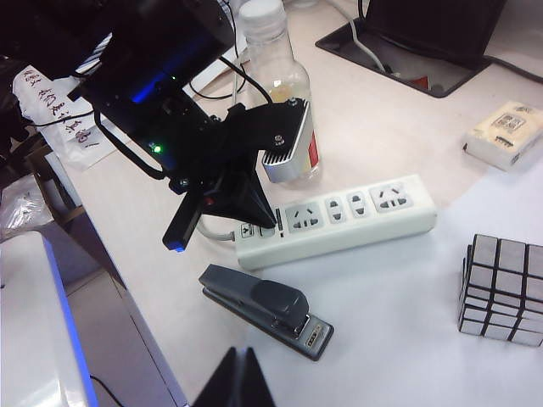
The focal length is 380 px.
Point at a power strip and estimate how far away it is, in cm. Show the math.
Pixel: (394, 208)
Edge pixels: (236, 243), (432, 200)
Apparent size = √((432 - 236)² + (243 - 200)²) = 201 px
Actual size ≈ 19.4 cm
Depth = focal length × actual size / apparent size = 380 × 19.4 / 201 = 36.7 cm
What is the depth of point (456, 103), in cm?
50.4
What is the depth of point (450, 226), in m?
0.39
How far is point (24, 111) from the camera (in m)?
0.68
